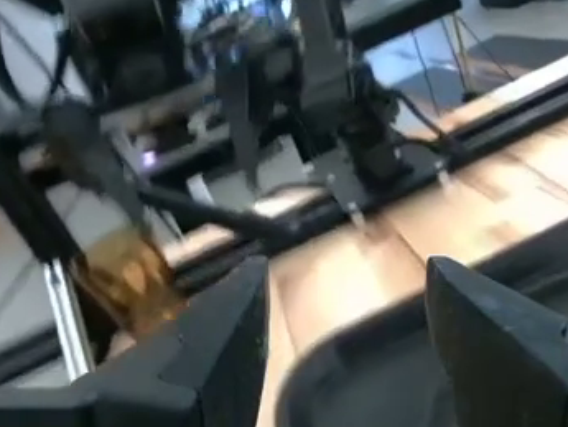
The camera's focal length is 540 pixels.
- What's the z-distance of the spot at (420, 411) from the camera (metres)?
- 0.346 metres.
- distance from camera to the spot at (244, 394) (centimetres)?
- 8.5 centimetres.
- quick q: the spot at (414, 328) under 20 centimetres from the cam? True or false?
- False.
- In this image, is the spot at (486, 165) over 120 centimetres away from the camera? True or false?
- False.
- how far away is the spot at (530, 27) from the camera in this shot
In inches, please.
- 152.5 inches.
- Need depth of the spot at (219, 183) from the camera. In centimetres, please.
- 101.2 centimetres.
